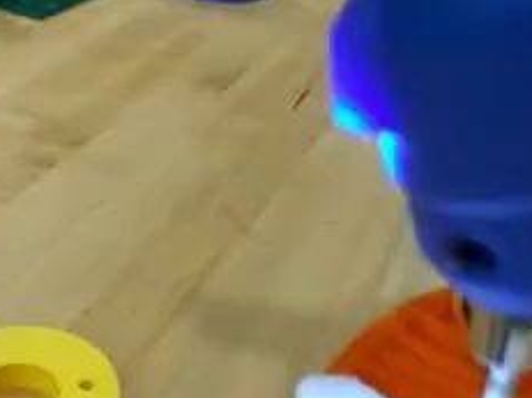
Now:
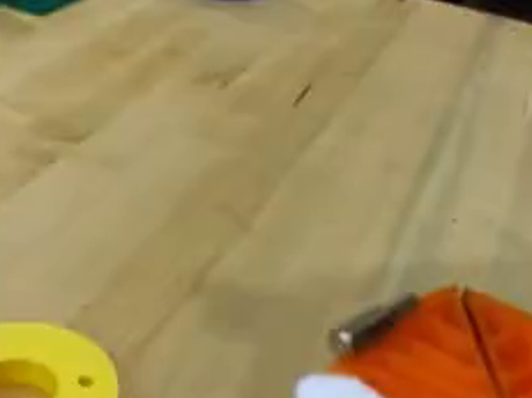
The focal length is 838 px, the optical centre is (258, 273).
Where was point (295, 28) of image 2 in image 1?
[295, 30]
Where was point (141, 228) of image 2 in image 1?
[142, 231]
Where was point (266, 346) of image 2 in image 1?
[266, 348]
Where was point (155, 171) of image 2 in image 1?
[155, 174]
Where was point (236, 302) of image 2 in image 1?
[236, 304]
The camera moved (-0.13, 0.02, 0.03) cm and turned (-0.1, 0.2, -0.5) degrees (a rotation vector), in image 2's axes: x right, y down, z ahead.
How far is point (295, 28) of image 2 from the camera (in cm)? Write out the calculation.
In image 1: (295, 30)
Lens distortion: small
With the camera's turn undone = (295, 30) rotated by (0.1, -0.2, 0.5) degrees = (294, 29)
Parallax in x = 294 - 295 = -1 px, too small to triangulate
Depth: about 82.2 cm
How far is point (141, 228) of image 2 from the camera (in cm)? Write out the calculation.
In image 1: (142, 231)
Lens distortion: small
With the camera's turn undone = (142, 231) rotated by (0.1, -0.2, 0.5) degrees = (139, 228)
Parallax in x = 139 - 141 = -2 px, too small to triangulate
Depth: about 50.3 cm
